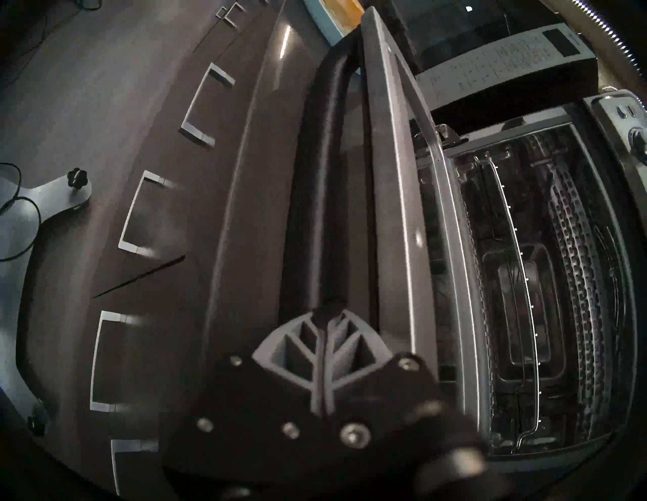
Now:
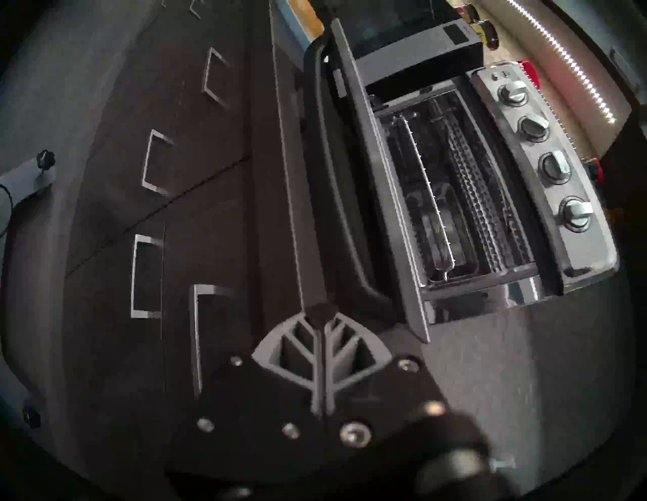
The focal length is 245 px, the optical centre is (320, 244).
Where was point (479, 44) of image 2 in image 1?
[594, 60]
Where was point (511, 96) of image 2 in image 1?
[645, 150]
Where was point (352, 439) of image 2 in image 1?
on the gripper
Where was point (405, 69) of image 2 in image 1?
[493, 87]
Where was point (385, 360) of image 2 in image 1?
on the gripper
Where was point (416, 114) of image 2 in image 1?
[509, 155]
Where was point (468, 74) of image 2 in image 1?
[587, 102]
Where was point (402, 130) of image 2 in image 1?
[486, 174]
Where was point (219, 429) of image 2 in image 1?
on the gripper
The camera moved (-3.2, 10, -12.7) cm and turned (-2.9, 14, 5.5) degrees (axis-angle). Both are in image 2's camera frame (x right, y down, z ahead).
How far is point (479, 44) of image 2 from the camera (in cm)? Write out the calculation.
Same point in image 1: (594, 60)
Lens distortion: too large to triangulate
Depth ≈ 35.6 cm
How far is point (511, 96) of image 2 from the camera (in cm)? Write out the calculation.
Same point in image 1: (645, 150)
Lens distortion: too large to triangulate
Depth ≈ 31.7 cm
